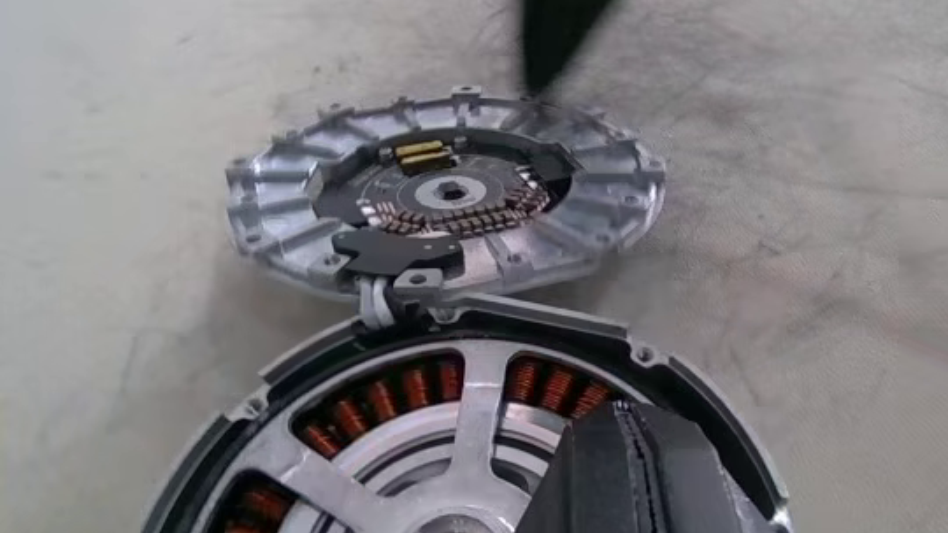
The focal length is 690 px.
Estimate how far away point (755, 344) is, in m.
0.139
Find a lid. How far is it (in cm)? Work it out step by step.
Position in the image: (497, 193)
Edge pixels: (231, 223), (663, 166)
Apparent size = sqrt((663 - 231)**2 + (223 - 166)**2) = 436 px
Real size ~ 8.9 cm
Depth = focal length * real size / apparent size = 690 * 8.9 / 436 = 14.1 cm
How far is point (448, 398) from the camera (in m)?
0.117
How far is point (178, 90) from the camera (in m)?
0.192
